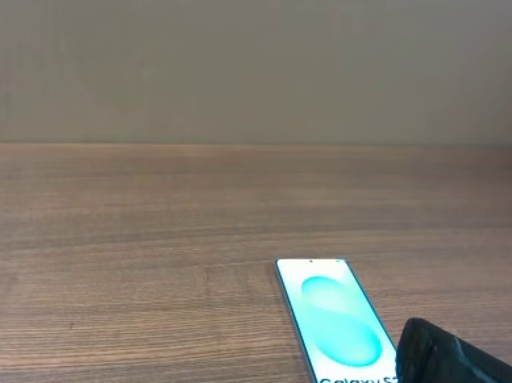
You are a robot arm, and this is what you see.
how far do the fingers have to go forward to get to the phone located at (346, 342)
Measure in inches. roughly 6.4 in
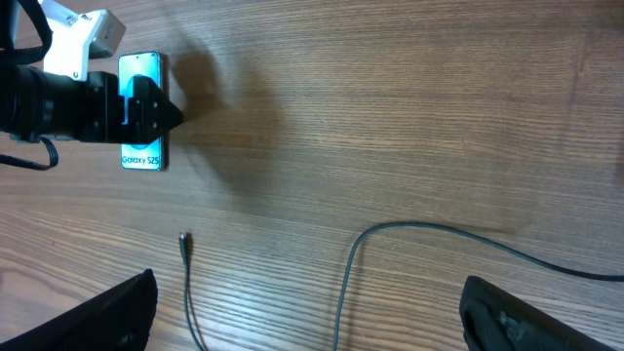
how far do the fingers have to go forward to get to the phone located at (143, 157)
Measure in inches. roughly 11.7 in
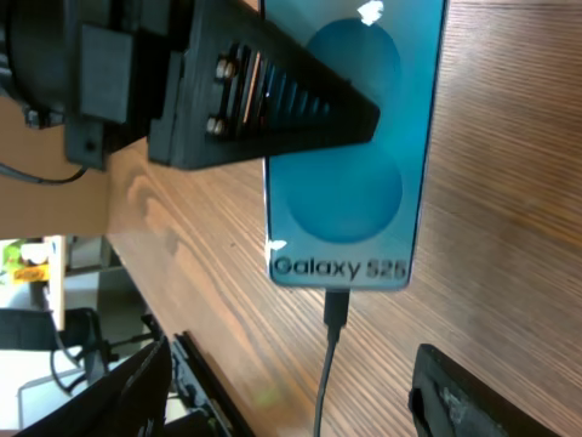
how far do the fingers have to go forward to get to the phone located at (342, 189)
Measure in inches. roughly 3.5 in
